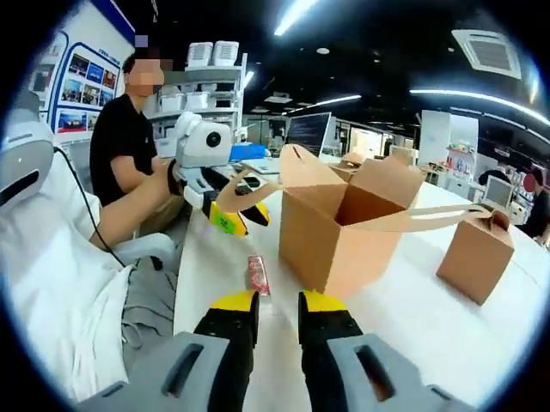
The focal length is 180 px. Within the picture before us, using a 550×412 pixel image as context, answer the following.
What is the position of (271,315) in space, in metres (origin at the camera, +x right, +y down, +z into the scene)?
(-0.005, 0.091, 0.132)

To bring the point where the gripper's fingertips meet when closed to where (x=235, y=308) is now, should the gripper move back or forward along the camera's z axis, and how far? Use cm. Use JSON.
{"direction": "back", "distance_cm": 4.3}

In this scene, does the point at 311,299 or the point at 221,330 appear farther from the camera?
the point at 311,299

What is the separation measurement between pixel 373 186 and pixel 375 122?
20.111 feet

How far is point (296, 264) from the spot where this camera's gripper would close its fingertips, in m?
0.049

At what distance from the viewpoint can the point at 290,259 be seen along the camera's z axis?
190 millimetres

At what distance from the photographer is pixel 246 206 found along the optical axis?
0.342ft

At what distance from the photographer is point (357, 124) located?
16.665 feet

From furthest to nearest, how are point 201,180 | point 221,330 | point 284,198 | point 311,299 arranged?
point 201,180
point 284,198
point 311,299
point 221,330

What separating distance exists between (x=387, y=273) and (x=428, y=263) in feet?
0.274

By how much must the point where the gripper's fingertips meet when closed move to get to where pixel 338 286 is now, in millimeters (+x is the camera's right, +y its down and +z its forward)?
(40, 13, 12)

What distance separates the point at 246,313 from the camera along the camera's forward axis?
0.267 feet

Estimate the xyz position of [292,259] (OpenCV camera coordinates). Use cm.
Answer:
(1.5, 5.5, 18.3)

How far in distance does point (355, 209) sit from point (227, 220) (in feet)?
0.507

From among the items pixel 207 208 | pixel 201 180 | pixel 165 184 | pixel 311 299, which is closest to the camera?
pixel 311 299

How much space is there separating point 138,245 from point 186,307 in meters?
0.301

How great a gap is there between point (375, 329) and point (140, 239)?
46.2 cm

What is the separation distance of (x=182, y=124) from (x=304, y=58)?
3.713 meters

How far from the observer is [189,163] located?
22.0cm

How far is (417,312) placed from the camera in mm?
113

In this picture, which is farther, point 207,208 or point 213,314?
point 207,208

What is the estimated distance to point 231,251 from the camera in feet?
0.705

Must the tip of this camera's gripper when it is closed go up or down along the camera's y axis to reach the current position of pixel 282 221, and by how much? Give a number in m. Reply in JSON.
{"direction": "up", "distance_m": 0.041}

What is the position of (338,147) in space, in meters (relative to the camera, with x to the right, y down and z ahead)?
(1.938, -1.938, 5.418)

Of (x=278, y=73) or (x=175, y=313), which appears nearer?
(x=175, y=313)

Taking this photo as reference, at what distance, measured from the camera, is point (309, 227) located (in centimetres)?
14.1

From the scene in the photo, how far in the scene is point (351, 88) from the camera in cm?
363.6
